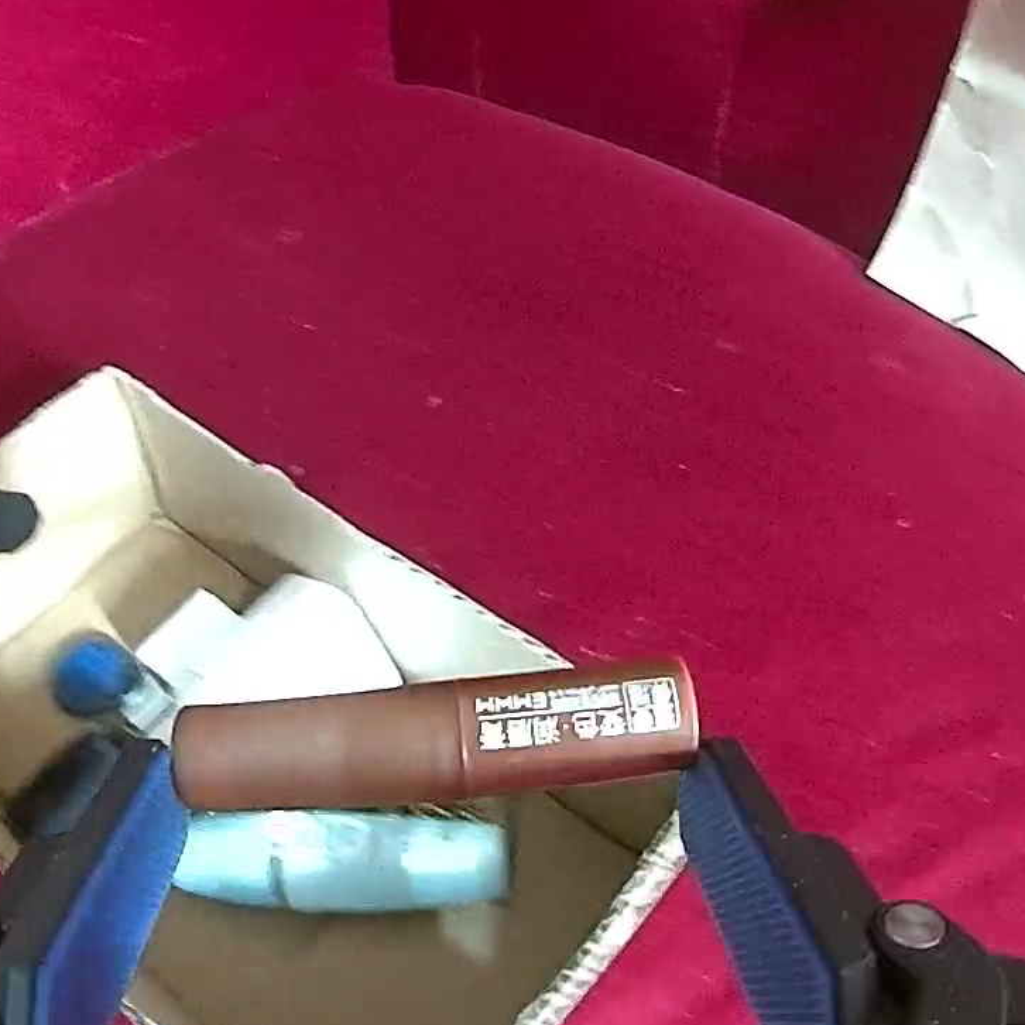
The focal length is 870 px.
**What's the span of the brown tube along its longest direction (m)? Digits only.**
0.07

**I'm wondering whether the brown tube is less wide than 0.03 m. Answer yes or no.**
yes

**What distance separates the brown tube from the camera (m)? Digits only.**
0.10

